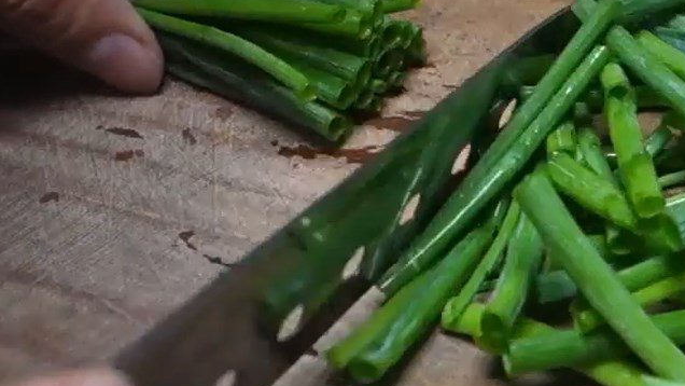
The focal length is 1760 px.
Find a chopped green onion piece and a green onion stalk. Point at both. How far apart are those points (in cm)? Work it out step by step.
Chopped green onion piece: at (513, 145), depth ≈ 34.6 cm
Green onion stalk: at (599, 279), depth ≈ 31.5 cm
Offset across the image ≈ 2.7 cm
Depth offset = 34.6 − 31.5 = 3.1 cm
Distance = √(offset across the image² + depth offset²) = √(2.7² + 3.1²) = 4.1 cm
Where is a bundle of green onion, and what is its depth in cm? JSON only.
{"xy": [279, 31], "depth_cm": 38.2}
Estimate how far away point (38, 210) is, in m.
0.367
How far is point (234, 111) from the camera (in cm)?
38.7
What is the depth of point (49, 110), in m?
0.391
